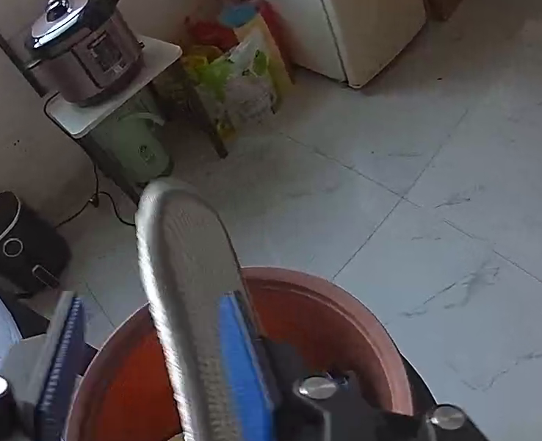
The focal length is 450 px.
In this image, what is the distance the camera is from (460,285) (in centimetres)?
101.8

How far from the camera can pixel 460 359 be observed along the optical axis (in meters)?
0.916

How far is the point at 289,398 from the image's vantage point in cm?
8.5

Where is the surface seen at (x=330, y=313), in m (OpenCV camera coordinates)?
(0.047, 0.070, 0.340)

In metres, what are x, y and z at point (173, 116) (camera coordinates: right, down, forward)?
(-0.350, -0.381, 1.601)

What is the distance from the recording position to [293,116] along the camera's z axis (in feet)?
4.996

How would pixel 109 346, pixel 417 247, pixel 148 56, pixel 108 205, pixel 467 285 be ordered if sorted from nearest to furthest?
pixel 109 346 < pixel 467 285 < pixel 417 247 < pixel 148 56 < pixel 108 205

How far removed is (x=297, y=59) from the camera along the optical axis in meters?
1.597

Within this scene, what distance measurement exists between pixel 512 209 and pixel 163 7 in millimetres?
1333

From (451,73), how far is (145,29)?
1.096m

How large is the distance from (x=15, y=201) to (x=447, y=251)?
1295 mm

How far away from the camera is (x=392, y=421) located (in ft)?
0.280

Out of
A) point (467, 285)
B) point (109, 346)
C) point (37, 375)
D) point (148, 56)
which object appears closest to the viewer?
point (37, 375)

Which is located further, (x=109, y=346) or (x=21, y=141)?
(x=21, y=141)

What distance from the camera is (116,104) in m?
1.124

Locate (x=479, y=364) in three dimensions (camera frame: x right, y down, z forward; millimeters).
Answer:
(479, 315, 895)

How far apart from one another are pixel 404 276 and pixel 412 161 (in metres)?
0.360

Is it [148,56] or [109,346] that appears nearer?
[109,346]

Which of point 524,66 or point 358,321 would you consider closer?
point 358,321

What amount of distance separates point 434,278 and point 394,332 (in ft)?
0.542

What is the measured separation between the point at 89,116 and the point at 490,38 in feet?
4.644

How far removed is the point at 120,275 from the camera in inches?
52.93

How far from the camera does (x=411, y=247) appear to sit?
111.7cm
